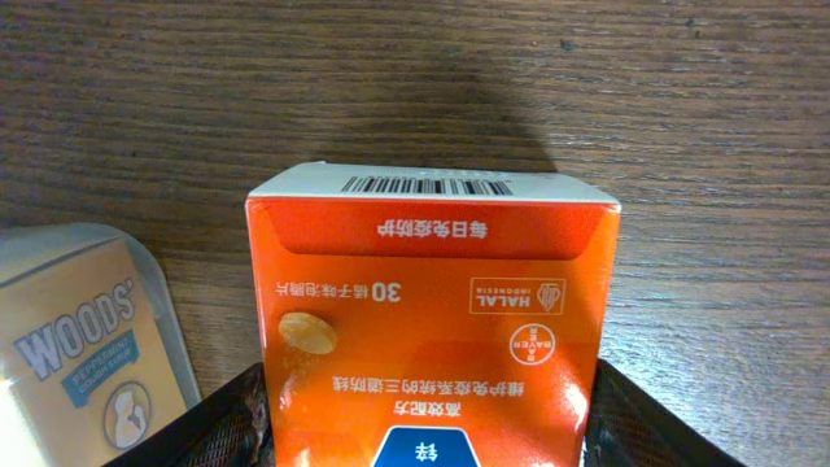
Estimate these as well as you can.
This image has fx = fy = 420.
The end effector points straight at the orange box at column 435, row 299 after shifting 0.5cm to the right and 2.7cm up.
Seen from the camera, the orange box lies at a depth of 7.8cm.
